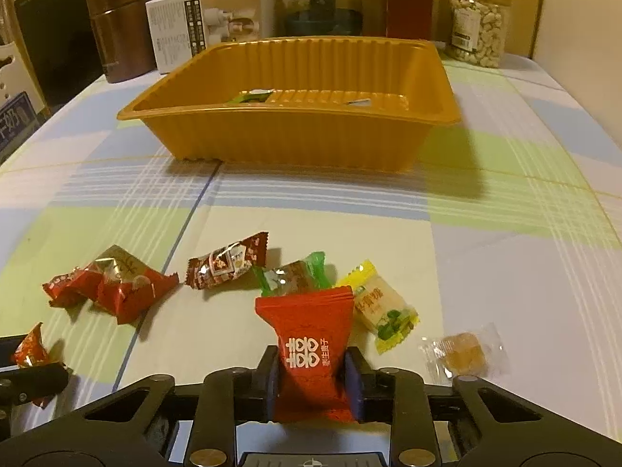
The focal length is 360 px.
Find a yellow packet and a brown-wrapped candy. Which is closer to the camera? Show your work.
Yellow packet: at (381, 311), depth ≈ 17.4 cm
Brown-wrapped candy: at (227, 266), depth ≈ 19.7 cm
Comparison: 17.4 < 19.7
Answer: yellow packet
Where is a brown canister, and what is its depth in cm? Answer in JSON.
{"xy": [120, 25], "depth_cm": 41.8}
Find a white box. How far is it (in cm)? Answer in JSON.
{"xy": [213, 16], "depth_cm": 40.5}
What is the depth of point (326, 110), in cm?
21.4
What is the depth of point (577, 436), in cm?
5.3
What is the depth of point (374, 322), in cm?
17.2
